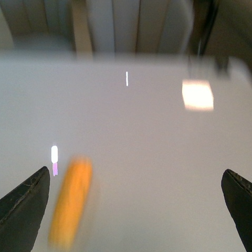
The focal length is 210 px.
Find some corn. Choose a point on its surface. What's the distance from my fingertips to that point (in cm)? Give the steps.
Where the fingertips would meet: at (134, 175), depth ~ 10.0 cm
Corn: at (71, 201), depth ~ 34.2 cm
Forward = object depth - fingertip depth = 34.2 - 10.0 = 24.2 cm
Right of the fingertips ~ -8.4 cm
Down from the fingertips ~ 9.8 cm
Straight-line distance = sqrt(forward**2 + right**2 + down**2) = sqrt(24.2**2 + (-8.4)**2 + 9.8**2) = 27.4 cm
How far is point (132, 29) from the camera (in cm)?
95.6
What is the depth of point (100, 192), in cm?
40.3
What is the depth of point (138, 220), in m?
0.37
